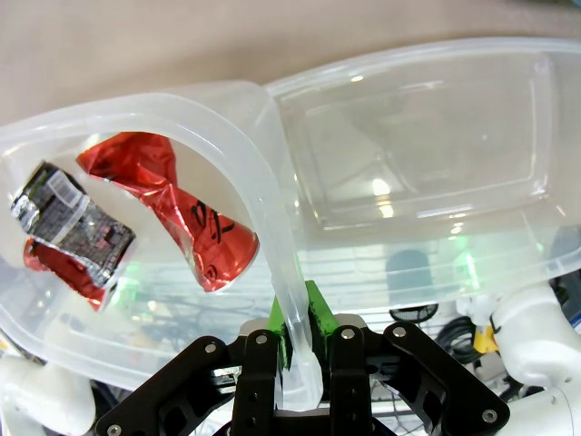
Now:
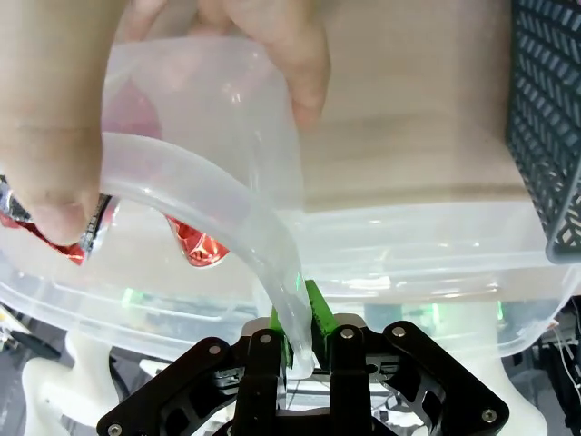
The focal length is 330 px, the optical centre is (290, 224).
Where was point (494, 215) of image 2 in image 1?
[511, 75]
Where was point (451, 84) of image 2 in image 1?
out of view
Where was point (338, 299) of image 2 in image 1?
[349, 233]
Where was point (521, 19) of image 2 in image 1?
out of view
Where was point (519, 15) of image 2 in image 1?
out of view
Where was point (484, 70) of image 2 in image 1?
out of view
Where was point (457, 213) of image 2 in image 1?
[467, 70]
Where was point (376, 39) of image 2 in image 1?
out of view
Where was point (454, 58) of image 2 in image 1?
out of view
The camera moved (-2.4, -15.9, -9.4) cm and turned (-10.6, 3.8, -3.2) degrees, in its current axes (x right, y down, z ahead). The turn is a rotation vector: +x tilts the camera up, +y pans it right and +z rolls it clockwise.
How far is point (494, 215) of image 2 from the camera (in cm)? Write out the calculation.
In image 1: (511, 75)
Lens distortion: too large to triangulate
Depth by eye ≈ 31.2 cm
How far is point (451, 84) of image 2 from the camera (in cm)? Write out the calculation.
In image 1: out of view, so can't triangulate
Depth by eye ≈ 22.5 cm
